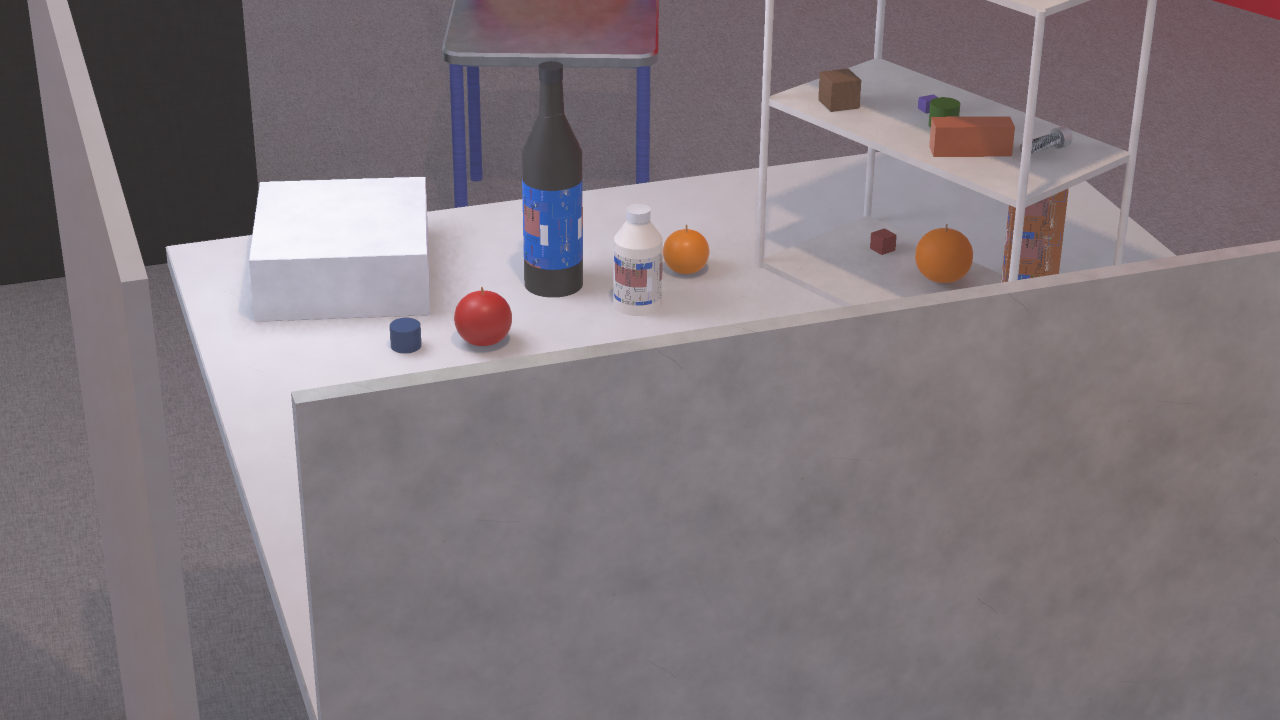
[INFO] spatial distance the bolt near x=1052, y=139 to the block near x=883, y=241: 0.34 m
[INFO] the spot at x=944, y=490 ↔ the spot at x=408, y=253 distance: 0.93 m
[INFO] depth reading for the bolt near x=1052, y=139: 2.58 m
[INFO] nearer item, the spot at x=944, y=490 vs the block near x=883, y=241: the spot at x=944, y=490
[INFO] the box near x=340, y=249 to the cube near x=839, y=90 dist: 0.65 m
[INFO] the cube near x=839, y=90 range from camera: 2.67 m
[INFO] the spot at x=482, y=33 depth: 4.44 m
